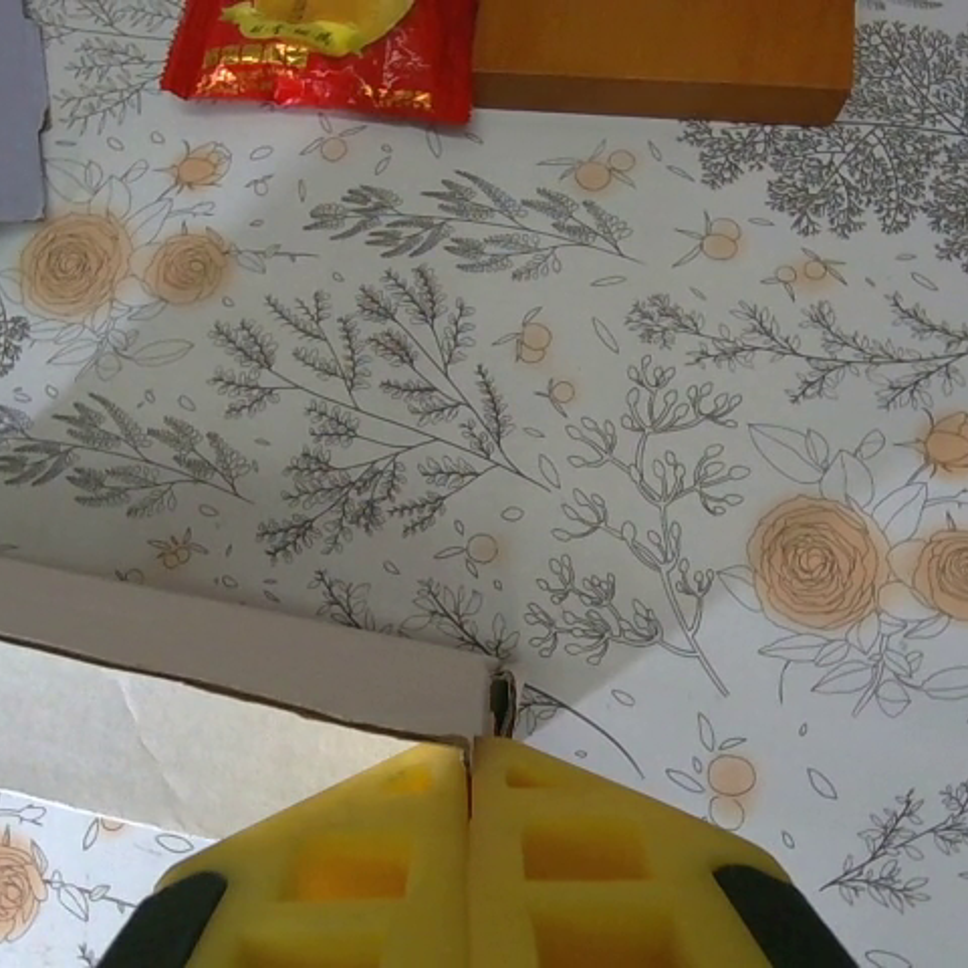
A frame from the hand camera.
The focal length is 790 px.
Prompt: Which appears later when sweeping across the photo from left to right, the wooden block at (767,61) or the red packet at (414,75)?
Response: the wooden block

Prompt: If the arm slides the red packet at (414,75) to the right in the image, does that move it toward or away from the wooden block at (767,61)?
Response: toward

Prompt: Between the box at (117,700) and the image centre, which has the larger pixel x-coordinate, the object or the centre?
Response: the centre

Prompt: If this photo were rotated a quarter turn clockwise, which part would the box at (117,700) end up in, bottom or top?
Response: top

